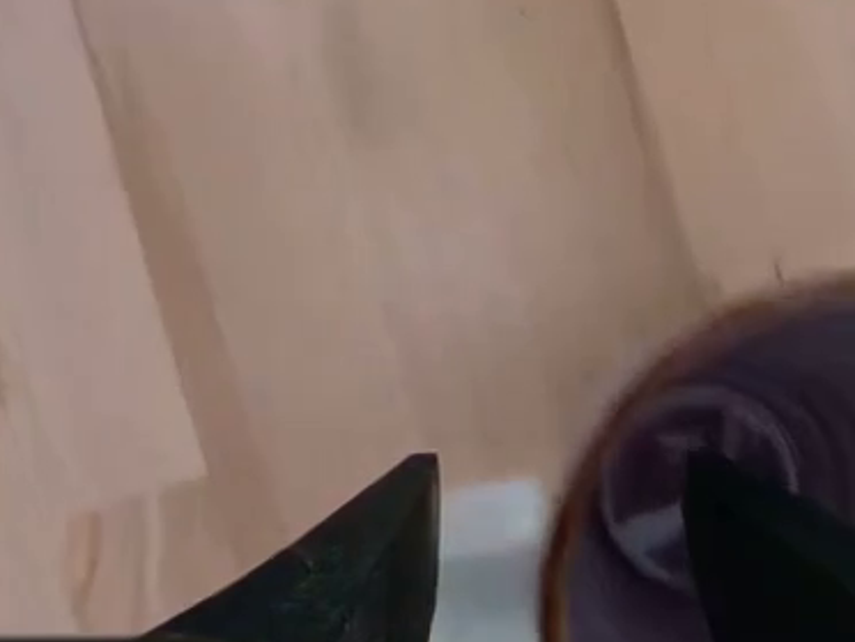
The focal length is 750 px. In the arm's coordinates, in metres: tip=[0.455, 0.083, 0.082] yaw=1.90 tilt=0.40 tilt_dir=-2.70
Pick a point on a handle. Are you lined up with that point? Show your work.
Handle: at (488, 537)
Going straight down, the gripper lands at: (556, 436)
Gap right in the picture: about -0.018 m
Gap up in the picture: about -0.027 m
Picture right, in the arm's axes = (cos(yaw), sin(yaw)) = (cos(1.90), sin(1.90)) = (-0.323, 0.946)
Picture up, in the arm's axes = (-sin(yaw), cos(yaw)) = (-0.946, -0.323)
Move = gap right * picture right + gap up * picture up = -0.018 * (-0.323, 0.946) + (-0.027) * (-0.946, -0.323) = (0.031, -0.008) m
Target = tip + move = (0.455, 0.083) + (0.031, -0.008) = (0.486, 0.075) m
Length of the move = sqrt(0.031^2 + (-0.008)^2) = 0.032 m
Lined up (within 0.02 m)? 0.032 >= 0.02, so no
